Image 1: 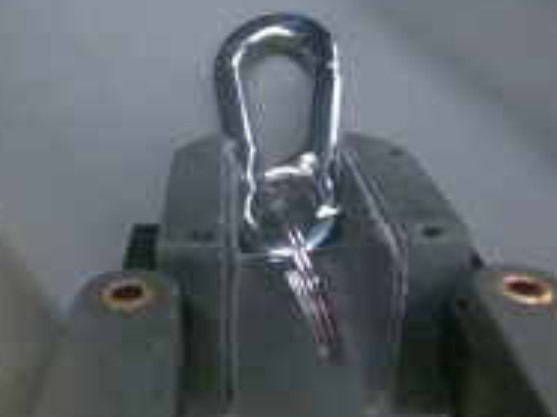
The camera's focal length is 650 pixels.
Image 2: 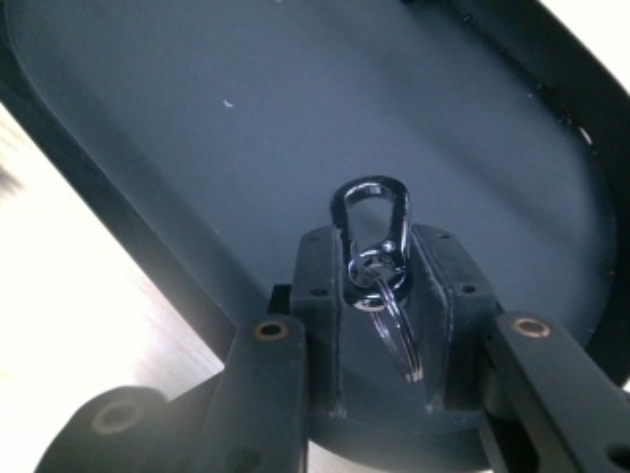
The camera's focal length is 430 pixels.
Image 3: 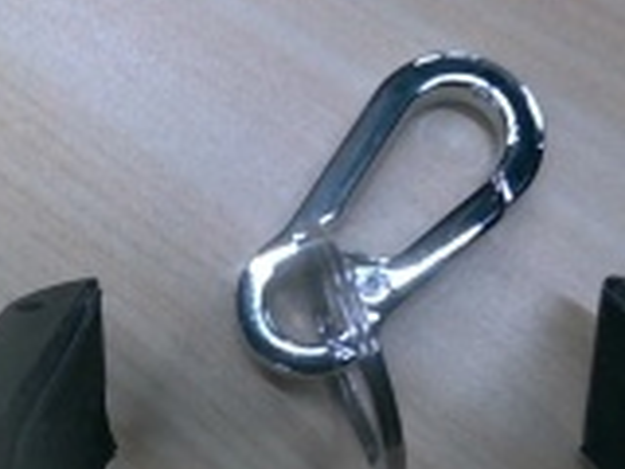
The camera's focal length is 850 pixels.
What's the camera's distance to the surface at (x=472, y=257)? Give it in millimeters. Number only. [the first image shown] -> 79
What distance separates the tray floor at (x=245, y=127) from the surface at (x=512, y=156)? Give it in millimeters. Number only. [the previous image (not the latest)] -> 104
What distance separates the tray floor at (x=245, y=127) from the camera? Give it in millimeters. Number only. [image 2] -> 171
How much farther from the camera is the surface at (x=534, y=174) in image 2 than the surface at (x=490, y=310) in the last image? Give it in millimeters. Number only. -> 44
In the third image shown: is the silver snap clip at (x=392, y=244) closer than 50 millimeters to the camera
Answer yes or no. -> No
